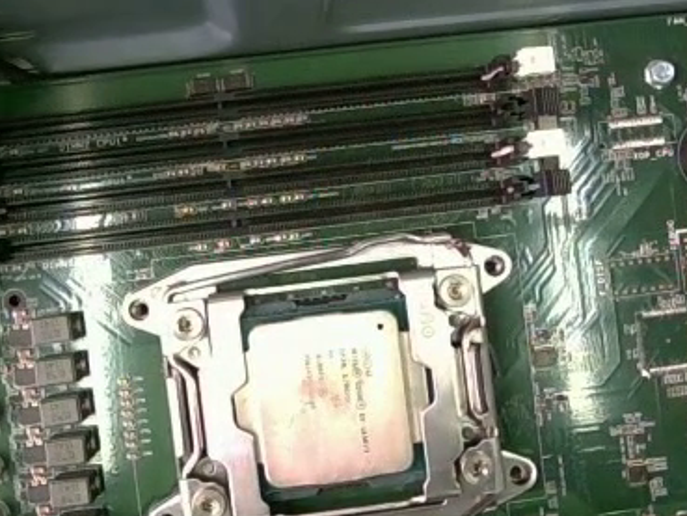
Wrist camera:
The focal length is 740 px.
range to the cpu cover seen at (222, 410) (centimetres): 18.6
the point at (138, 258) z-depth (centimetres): 19.2
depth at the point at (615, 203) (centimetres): 20.0
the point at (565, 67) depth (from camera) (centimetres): 20.0
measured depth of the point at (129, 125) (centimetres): 18.9
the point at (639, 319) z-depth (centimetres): 20.1
